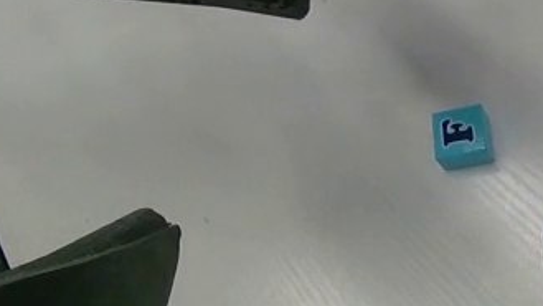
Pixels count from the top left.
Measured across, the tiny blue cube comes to 3.1 cm.
